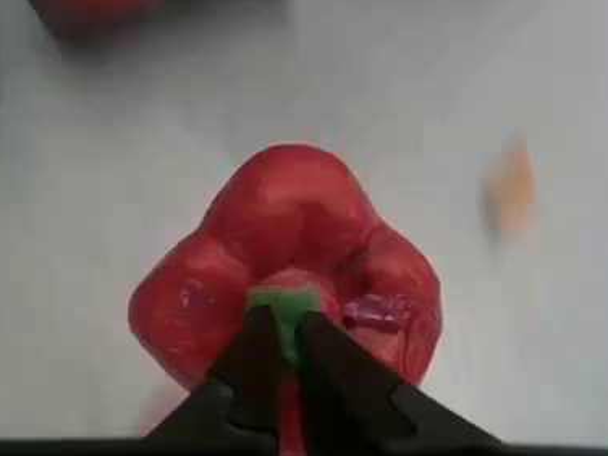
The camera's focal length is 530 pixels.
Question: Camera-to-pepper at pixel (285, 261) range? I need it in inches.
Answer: 4.7 in or so.

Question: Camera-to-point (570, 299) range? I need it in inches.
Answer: 11.9 in or so.

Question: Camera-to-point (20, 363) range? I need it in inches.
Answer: 10.4 in or so.

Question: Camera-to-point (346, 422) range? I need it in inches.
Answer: 2.7 in or so.

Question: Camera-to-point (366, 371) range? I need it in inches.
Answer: 3.0 in or so.

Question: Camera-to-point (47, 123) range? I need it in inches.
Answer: 13.0 in or so.

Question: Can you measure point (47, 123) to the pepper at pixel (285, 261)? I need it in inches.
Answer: About 11.0 in, straight-line.

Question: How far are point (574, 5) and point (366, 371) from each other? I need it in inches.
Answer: Straight line: 16.3 in.

